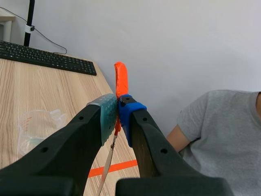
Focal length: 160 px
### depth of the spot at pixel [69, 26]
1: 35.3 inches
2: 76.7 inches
1

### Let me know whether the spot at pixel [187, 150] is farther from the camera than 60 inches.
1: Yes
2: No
2

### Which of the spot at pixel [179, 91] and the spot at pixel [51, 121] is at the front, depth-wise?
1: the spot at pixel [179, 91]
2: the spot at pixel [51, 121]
2

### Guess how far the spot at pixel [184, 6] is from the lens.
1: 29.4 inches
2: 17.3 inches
1

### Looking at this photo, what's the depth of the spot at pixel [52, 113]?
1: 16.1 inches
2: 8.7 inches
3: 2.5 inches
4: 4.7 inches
1

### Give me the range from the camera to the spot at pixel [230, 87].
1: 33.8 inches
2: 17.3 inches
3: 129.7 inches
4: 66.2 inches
1

